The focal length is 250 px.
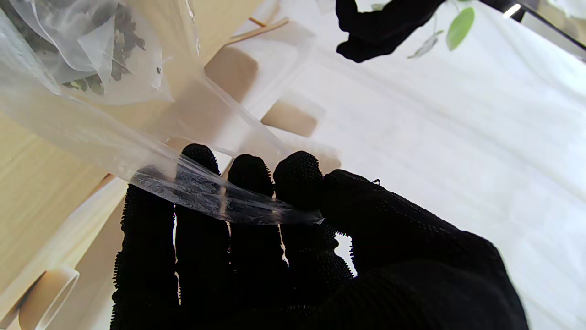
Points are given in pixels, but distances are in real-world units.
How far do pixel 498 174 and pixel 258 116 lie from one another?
611mm

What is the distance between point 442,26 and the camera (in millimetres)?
788

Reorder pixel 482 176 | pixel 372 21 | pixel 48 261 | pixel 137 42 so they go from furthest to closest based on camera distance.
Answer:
pixel 482 176, pixel 48 261, pixel 137 42, pixel 372 21

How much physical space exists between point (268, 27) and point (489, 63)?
27.82 inches

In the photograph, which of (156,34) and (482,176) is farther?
(482,176)

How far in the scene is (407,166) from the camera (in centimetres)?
59.1

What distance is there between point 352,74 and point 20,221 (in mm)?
739

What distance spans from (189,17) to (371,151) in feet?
1.50

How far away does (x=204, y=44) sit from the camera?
0.49 m

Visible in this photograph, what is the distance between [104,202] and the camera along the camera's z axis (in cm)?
46.3

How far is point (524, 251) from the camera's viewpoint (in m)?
0.54

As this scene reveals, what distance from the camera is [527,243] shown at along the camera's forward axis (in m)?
0.55

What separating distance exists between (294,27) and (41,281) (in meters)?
0.83

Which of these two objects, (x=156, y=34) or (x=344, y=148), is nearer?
(x=156, y=34)

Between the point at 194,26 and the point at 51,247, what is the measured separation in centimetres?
45.2

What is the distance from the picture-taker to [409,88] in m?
0.70

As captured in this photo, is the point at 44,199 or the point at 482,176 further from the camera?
the point at 482,176

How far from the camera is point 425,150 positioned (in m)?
0.62

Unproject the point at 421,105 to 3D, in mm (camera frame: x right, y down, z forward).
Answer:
(373, -166, 681)

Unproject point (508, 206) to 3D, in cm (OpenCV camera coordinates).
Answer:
(52.5, 9.5, 57.9)

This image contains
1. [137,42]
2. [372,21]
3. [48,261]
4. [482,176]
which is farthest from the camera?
[482,176]

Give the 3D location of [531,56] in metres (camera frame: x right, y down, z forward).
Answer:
(0.812, -0.361, 0.807)

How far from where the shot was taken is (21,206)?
321 millimetres
